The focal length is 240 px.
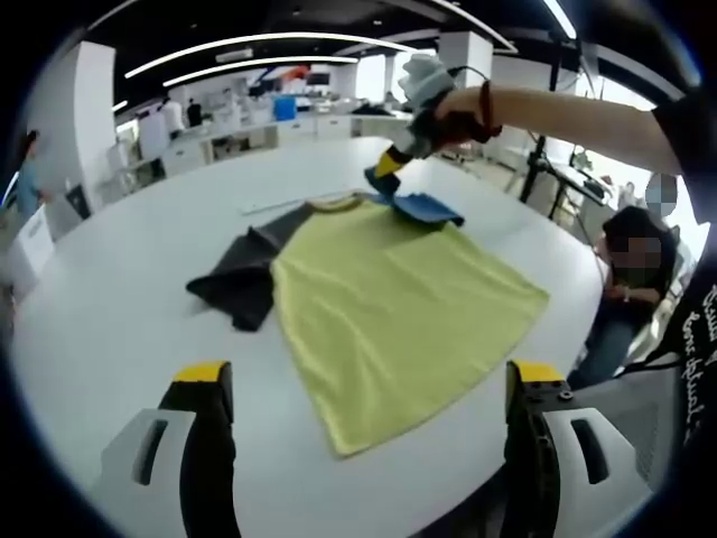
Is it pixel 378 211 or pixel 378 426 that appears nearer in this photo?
pixel 378 426

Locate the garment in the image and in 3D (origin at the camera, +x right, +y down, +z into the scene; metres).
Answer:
(392, 303), at (0.031, 0.049, 0.289)

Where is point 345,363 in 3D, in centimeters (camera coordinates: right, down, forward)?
(-2.2, 10.1, 22.4)

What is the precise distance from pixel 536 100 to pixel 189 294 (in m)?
0.51

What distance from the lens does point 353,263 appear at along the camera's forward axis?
341mm

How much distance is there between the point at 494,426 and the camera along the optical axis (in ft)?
0.55

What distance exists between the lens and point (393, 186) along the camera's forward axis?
0.35 metres

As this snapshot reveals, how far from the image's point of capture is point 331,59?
15.938ft

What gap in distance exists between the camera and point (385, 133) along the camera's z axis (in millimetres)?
2922

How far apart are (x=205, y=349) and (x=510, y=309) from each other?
39.3cm

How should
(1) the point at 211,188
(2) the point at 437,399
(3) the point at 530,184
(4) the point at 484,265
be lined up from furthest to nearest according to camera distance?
(3) the point at 530,184 > (1) the point at 211,188 > (4) the point at 484,265 > (2) the point at 437,399

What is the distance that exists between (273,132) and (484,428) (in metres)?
2.59

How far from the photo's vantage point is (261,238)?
0.36 m

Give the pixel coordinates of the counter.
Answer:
(112,303)

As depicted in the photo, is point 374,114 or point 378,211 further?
point 374,114

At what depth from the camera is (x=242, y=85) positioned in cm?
435.8

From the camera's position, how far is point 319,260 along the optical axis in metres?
0.34

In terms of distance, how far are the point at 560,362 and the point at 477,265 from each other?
0.21 metres

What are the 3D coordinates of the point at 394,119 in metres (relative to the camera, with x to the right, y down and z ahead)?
(0.336, -1.754, 2.515)
